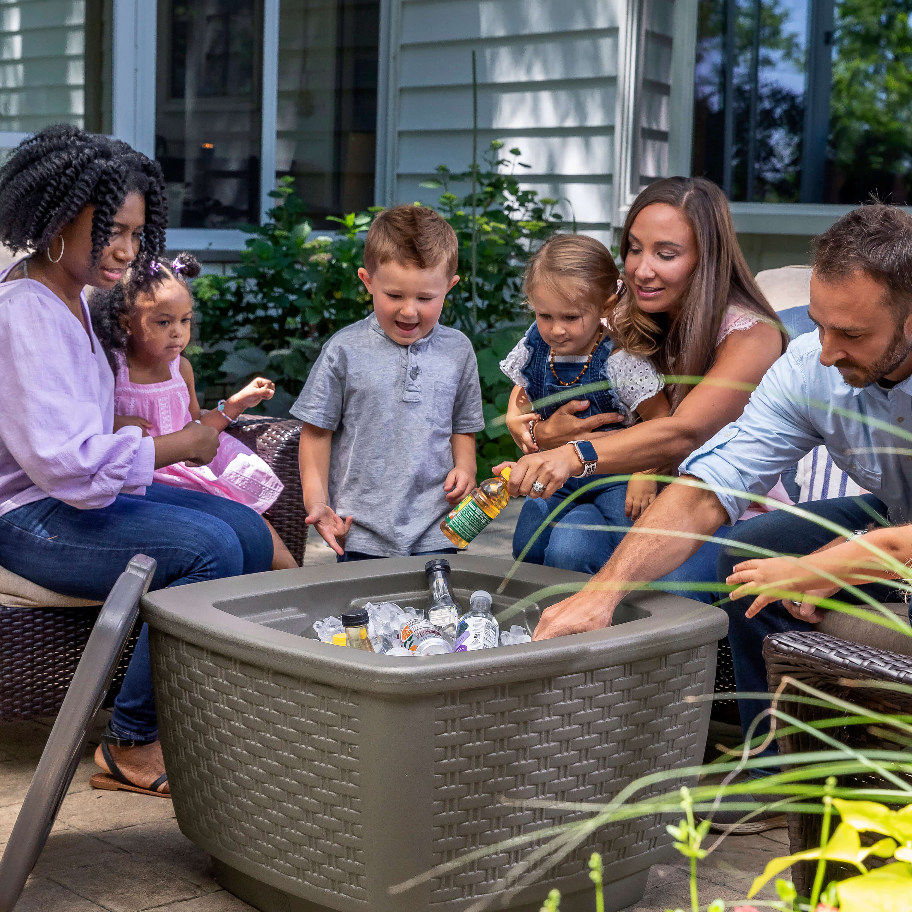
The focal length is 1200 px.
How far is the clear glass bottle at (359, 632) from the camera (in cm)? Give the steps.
Edges: (355, 608), (361, 649)
True span: about 6.7 cm
Apparent span = sqrt((361 - 355)^2 + (649 - 608)^2) = 41 px
Distance = focal length * true span / apparent span = 1200 * 6.7 / 41 = 196.1 cm
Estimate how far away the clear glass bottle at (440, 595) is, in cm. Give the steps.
Edges: (445, 559), (444, 638)
True span: about 13.6 cm
Apparent span = sqrt((445 - 444)^2 + (638 - 559)^2) = 79 px
Distance = focal length * true span / apparent span = 1200 * 13.6 / 79 = 206.6 cm
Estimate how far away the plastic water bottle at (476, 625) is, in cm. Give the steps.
Edges: (476, 590), (476, 649)
True span: about 9.5 cm
Apparent span = 649 - 590 = 59 px
Distance = focal length * true span / apparent span = 1200 * 9.5 / 59 = 193.2 cm
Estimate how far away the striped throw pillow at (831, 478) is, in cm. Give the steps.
Edges: (800, 490), (868, 491)
True span: about 17.0 cm
Apparent span = sqrt((868 - 800)^2 + (491 - 490)^2) = 68 px
Distance = focal length * true span / apparent span = 1200 * 17.0 / 68 = 300.0 cm
